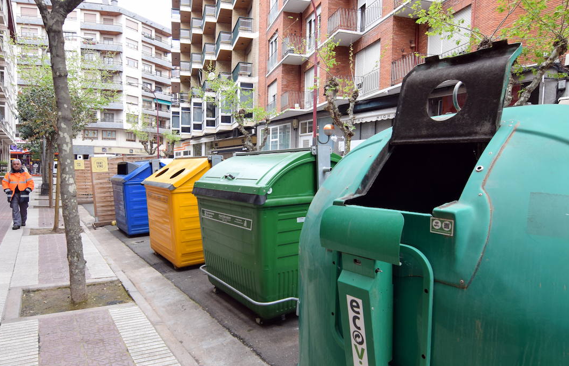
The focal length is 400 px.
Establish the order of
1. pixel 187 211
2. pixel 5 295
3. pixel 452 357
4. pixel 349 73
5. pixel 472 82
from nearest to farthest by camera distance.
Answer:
pixel 452 357
pixel 472 82
pixel 5 295
pixel 187 211
pixel 349 73

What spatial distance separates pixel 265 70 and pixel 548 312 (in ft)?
98.0

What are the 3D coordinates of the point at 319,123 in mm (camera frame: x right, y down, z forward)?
(1993, -3445, 23622)

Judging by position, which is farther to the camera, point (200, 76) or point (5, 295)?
point (200, 76)

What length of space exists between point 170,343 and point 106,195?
8505 millimetres

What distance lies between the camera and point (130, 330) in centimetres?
380

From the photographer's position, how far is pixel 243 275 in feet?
13.5

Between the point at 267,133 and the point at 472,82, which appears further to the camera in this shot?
the point at 267,133

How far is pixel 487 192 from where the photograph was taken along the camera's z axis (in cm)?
142

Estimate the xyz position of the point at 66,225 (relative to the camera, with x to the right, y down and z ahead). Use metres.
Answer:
(-2.65, 0.52, 4.67)

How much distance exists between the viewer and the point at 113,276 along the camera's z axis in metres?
5.62

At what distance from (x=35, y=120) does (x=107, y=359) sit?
17935 millimetres

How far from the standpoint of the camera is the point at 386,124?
60.4ft

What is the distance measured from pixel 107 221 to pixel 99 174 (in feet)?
4.38

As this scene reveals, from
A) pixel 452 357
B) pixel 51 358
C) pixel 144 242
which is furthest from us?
pixel 144 242

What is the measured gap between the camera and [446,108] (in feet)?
49.3

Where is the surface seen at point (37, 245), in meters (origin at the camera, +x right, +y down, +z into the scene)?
(-5.10, 1.29, 7.89)

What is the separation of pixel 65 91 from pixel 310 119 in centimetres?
1993

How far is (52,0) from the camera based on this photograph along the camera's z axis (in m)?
4.78

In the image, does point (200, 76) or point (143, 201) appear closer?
point (143, 201)

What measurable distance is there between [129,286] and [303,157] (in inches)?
118

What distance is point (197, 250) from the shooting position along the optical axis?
6276 millimetres

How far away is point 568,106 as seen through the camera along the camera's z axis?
1.68m
